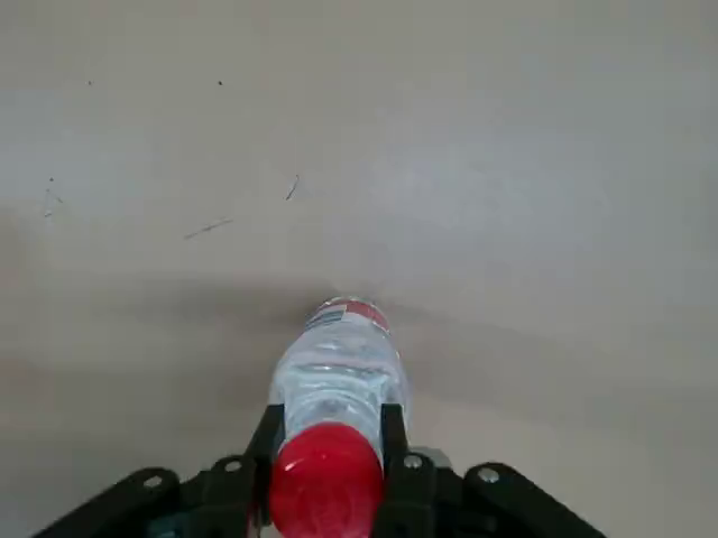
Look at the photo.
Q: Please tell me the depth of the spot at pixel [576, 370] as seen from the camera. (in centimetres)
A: 32.8 centimetres
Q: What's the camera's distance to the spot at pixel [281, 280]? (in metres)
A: 0.335 metres
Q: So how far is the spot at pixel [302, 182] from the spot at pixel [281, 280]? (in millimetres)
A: 77 millimetres
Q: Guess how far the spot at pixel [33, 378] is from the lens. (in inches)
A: 13.8 inches
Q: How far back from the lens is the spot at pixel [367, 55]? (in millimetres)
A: 320 millimetres
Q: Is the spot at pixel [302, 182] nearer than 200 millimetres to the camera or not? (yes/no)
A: no
